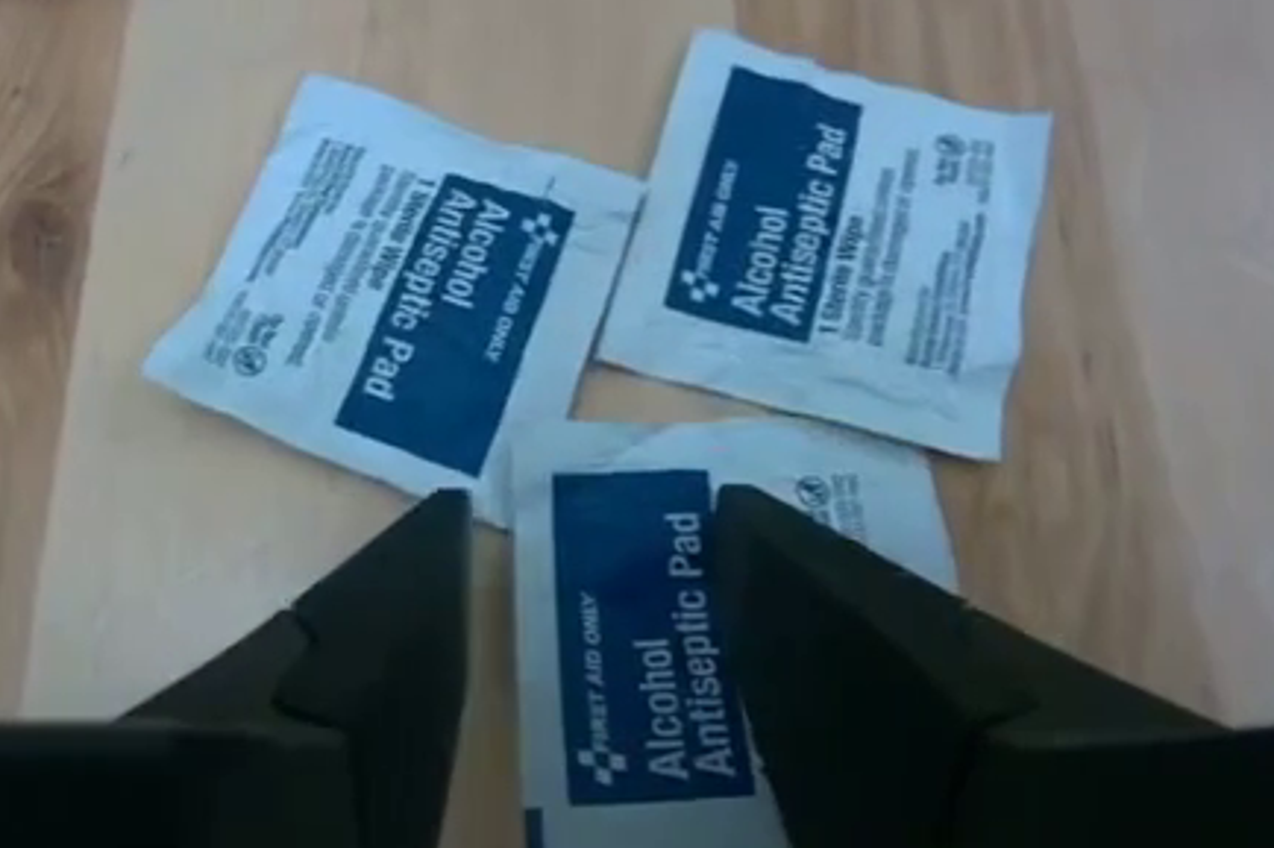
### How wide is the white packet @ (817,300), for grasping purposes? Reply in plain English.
The width of the white packet @ (817,300) is 4.1 centimeters.

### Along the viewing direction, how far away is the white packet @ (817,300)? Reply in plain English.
From where the picture was taken, the white packet @ (817,300) is about 10.1 centimeters away.

